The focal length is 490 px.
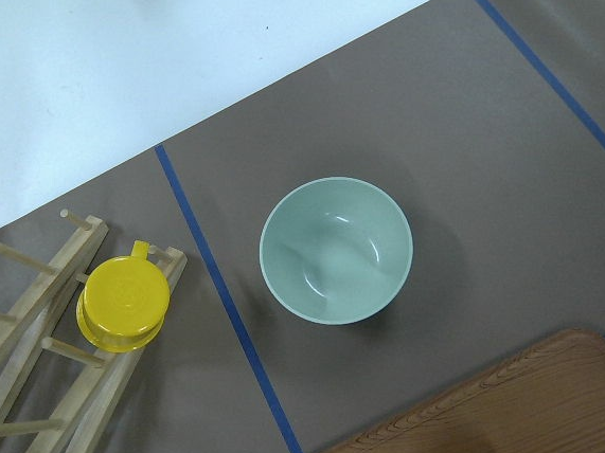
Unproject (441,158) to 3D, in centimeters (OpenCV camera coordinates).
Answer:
(14.3, -7.0, 50.9)

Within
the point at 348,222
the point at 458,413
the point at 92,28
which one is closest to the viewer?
the point at 458,413

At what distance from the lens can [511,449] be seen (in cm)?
39.9

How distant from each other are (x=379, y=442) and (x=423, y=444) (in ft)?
0.119

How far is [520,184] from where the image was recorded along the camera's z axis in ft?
1.589

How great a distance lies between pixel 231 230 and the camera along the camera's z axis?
0.522 m

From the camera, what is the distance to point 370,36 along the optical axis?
57.9 cm

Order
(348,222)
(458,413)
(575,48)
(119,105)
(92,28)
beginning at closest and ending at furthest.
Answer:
(458,413)
(348,222)
(575,48)
(119,105)
(92,28)

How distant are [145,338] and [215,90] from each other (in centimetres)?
40.2

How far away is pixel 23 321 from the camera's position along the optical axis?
0.470 metres

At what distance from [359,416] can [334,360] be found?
0.177 feet

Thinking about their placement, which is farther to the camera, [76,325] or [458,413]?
[76,325]

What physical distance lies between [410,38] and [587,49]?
185 mm

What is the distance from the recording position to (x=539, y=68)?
1.723 feet

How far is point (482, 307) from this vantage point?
45.0 cm

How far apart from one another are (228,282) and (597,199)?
36.6 cm

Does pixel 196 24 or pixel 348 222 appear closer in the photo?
pixel 348 222

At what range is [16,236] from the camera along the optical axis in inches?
22.30

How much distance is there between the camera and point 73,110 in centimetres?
75.6

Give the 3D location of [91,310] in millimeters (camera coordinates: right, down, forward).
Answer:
(-166, 66, 387)

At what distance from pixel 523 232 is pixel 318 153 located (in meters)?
0.221

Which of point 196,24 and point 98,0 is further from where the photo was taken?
point 98,0

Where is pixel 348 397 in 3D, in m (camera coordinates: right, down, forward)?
(0.041, 0.155, 0.444)
